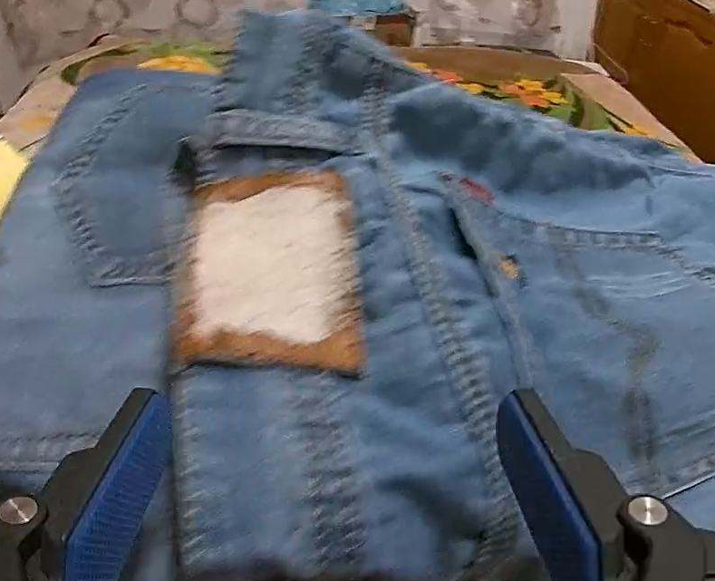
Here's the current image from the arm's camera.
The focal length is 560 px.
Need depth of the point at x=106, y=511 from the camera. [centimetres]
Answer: 7.9 centimetres
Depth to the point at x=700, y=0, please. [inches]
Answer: 53.5 inches
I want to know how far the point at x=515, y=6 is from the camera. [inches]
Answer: 73.0 inches
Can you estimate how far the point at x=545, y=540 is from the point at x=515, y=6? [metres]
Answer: 2.160 metres
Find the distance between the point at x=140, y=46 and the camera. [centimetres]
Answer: 112.0 centimetres
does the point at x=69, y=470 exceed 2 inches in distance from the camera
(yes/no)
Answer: yes
